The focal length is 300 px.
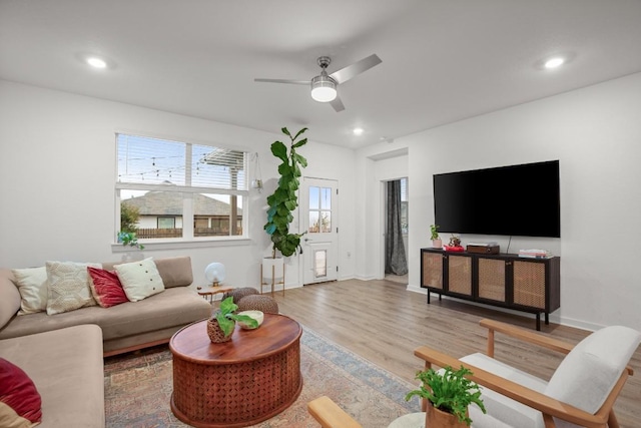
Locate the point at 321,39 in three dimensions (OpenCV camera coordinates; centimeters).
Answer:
(0, -149, 254)

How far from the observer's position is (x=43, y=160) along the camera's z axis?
136 inches

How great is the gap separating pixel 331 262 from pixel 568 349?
4619 millimetres

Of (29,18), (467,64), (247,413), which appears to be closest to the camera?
(247,413)

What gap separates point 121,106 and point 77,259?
6.62 ft

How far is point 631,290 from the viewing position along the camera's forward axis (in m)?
3.13

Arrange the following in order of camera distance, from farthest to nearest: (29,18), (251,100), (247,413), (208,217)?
(208,217) → (251,100) → (29,18) → (247,413)

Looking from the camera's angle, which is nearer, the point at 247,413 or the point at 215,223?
the point at 247,413

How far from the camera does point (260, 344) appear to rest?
2027mm

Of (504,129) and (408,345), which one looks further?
(504,129)

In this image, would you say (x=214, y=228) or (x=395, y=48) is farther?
(x=214, y=228)

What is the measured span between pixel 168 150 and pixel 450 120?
4.29 m

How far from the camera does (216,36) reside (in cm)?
252

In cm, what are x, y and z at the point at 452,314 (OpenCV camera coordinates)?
(176, 133, 397)

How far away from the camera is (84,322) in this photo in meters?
2.48

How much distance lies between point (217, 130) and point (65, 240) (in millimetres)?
2463

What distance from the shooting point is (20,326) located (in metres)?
2.32

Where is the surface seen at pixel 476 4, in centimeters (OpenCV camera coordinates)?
(111, -150, 213)

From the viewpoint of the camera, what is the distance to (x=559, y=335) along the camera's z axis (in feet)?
10.6

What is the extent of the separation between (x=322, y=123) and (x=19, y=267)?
4.20m

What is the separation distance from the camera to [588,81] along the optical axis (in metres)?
3.31

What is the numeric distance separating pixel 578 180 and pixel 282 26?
3683mm

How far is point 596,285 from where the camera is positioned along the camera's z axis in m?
3.35
